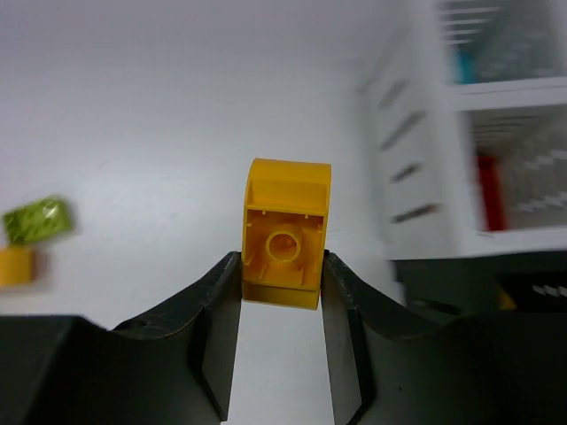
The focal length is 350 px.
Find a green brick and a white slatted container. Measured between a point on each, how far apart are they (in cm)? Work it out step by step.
Green brick: pixel (40, 220), depth ~ 29.8 cm
White slatted container: pixel (489, 74), depth ~ 28.6 cm
Difference across the image ~ 40.0 cm
Depth difference = 29.8 - 28.6 = 1.2 cm
Distance = sqrt(difference across the image**2 + depth difference**2) = sqrt(40.0**2 + 1.2**2) = 40.0 cm
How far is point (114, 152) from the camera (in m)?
0.327
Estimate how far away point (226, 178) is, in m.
0.326
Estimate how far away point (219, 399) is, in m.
0.095
